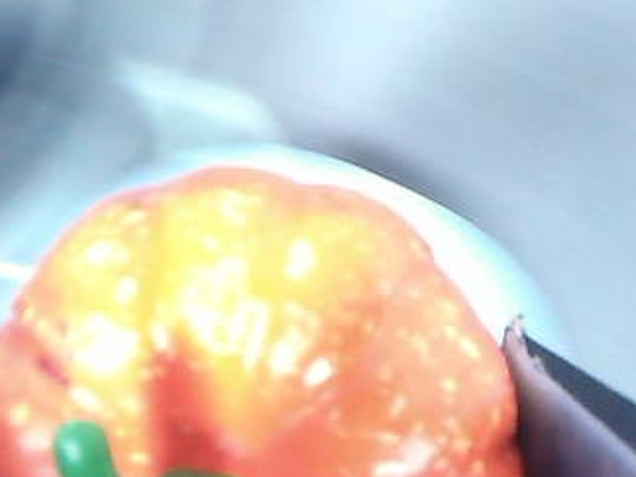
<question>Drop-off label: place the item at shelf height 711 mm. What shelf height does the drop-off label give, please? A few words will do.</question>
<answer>711 mm</answer>
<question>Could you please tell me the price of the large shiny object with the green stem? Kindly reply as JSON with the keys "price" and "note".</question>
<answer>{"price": null, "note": "The price can't be told from this photo."}</answer>
<question>Tell me how far it is between the pumpkin at (240, 423) and the spot at pixel (317, 256). (Unit: cm)</question>
<answer>Roughly 2.1 centimeters.</answer>
<question>For this image, determine the depth of the pumpkin at (240, 423). (Unit: cm)</question>
<answer>Its depth is about 9.9 centimeters.</answer>
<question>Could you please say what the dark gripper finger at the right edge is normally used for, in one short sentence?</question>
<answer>It is normally used for grasping and holding objects.</answer>
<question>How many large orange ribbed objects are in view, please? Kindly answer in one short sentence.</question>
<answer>There is one large orange ribbed object in view.</answer>
